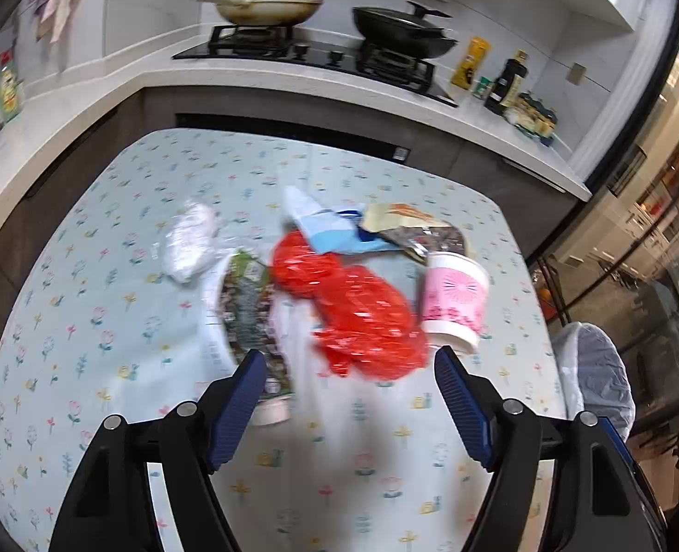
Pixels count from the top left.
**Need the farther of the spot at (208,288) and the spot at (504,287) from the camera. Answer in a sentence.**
That's the spot at (504,287).

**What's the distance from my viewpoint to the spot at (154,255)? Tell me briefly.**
Around 0.253 m.

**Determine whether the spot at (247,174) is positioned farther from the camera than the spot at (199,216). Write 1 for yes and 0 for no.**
1

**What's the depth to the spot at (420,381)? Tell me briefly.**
Depth: 0.235 m.

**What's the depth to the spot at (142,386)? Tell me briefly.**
Looks like 0.179 m.

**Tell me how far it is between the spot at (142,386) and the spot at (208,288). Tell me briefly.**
Around 0.108 m, point to point.

